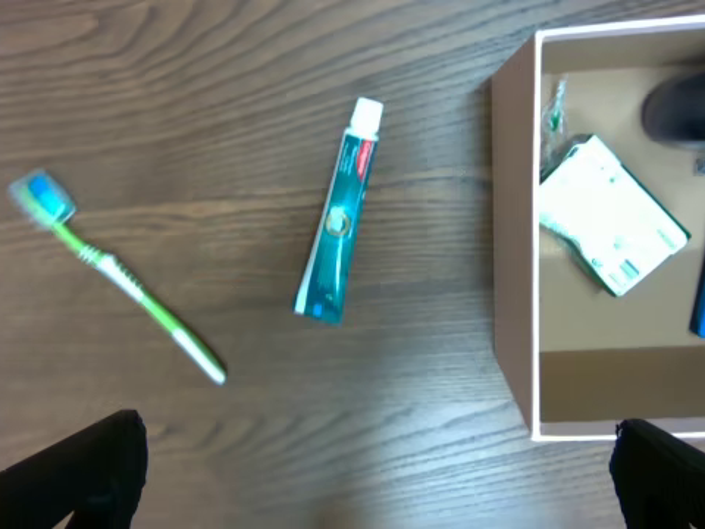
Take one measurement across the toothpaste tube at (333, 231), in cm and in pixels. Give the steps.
Actual size: about 14.3 cm
Edges: (316, 318), (361, 98)
Size in pixels = sqrt((361 - 316)^2 + (318 - 98)^2) = 225 px
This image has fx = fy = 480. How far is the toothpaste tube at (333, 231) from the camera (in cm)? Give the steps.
Depth = focal length * actual size / size in pixels = 480 * 14.3 / 225 = 30.5 cm
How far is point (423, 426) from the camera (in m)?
0.34
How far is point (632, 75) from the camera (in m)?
0.28
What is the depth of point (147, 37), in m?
0.30
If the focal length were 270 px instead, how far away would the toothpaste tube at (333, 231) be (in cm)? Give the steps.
Depth = focal length * actual size / size in pixels = 270 * 14.3 / 225 = 17.2 cm
